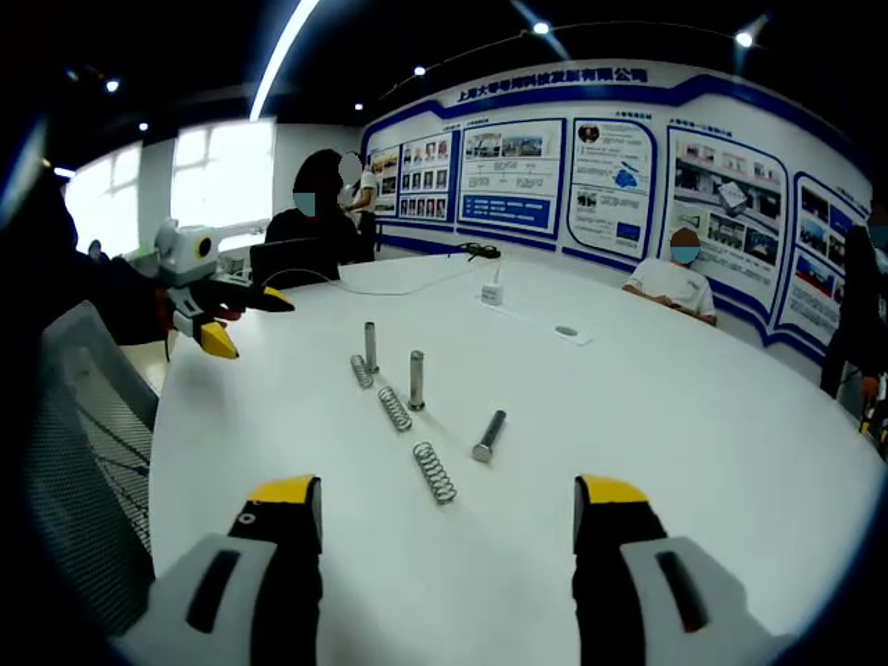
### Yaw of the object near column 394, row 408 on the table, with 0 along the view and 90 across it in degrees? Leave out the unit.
32

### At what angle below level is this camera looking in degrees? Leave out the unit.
24

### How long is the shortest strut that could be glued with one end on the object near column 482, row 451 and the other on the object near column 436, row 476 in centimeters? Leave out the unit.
2.8

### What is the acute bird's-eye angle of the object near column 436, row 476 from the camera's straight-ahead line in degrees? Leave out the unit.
27

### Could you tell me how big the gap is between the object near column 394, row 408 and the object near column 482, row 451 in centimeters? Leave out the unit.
6.1

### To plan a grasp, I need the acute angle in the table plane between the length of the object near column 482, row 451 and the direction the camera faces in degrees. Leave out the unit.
21

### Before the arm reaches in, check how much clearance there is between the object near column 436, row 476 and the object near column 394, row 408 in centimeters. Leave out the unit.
2.8

